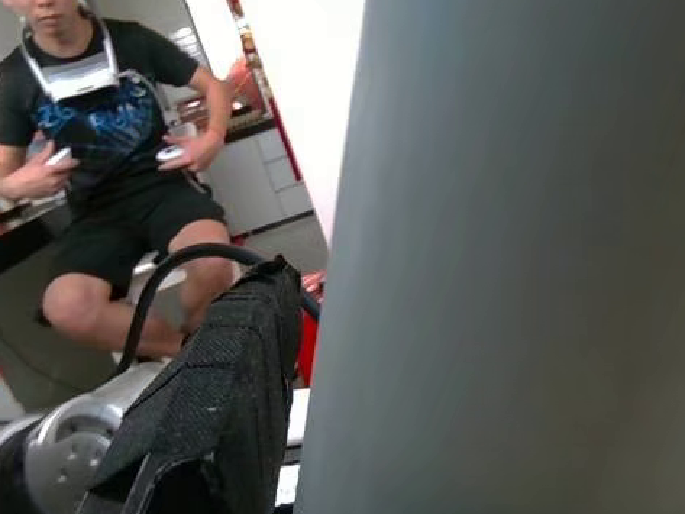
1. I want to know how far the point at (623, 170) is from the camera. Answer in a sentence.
From the viewpoint of this photo, the point at (623, 170) is 41 mm away.
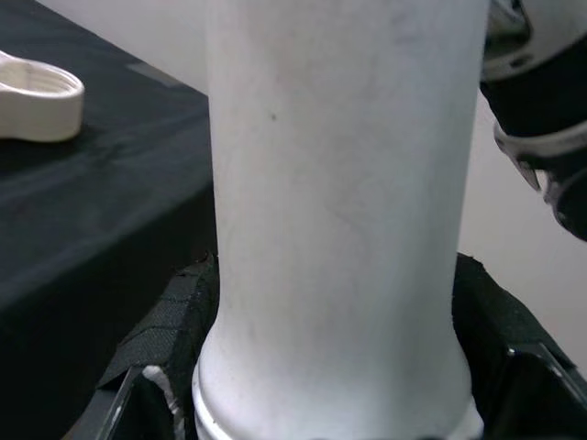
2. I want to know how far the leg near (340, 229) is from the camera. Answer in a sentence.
From the viewpoint of this photo, the leg near (340, 229) is 53 mm away.
